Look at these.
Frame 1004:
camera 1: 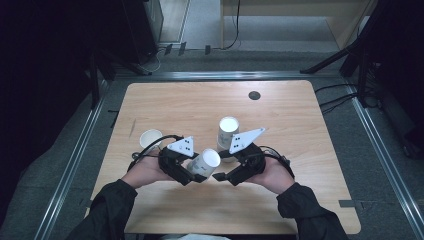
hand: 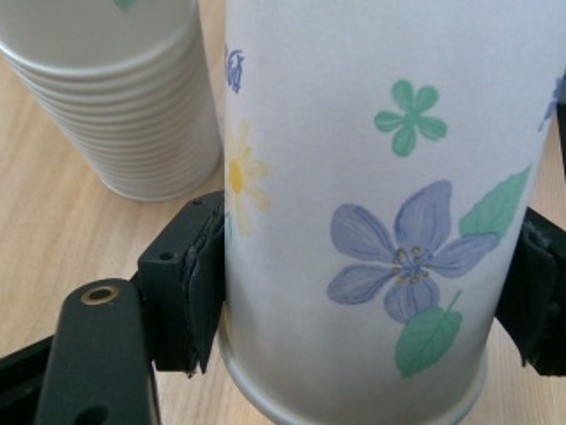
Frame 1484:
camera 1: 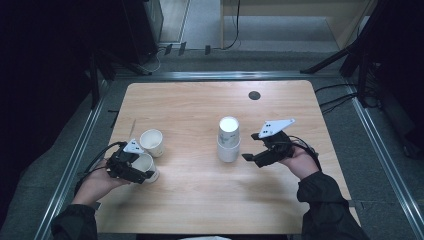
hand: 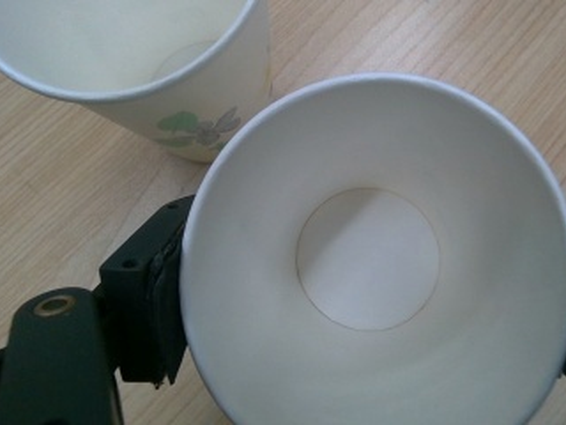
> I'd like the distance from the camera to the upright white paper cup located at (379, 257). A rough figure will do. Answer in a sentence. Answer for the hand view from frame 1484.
From the lens, the upright white paper cup located at (379, 257) is about 13 centimeters away.
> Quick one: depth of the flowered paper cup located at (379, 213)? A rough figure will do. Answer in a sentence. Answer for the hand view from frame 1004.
The depth of the flowered paper cup located at (379, 213) is 6 centimeters.
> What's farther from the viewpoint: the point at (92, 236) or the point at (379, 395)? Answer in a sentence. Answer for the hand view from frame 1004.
Depth comparison of the point at (92, 236) and the point at (379, 395): the farther is the point at (92, 236).
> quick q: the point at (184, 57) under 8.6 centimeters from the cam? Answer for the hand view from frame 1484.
Nope
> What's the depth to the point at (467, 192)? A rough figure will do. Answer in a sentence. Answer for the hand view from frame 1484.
The estimated depth of the point at (467, 192) from the camera is 9 centimeters.
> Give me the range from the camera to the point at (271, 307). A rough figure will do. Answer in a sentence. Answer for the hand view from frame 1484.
The point at (271, 307) lies at roughly 10 centimeters from the camera.
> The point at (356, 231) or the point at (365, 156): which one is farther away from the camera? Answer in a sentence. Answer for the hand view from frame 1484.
Of the point at (356, 231) and the point at (365, 156), the camera is farther from the point at (356, 231).
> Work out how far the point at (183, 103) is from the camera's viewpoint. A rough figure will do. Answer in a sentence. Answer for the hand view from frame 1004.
Along the camera's viewing axis, the point at (183, 103) is 17 centimeters out.
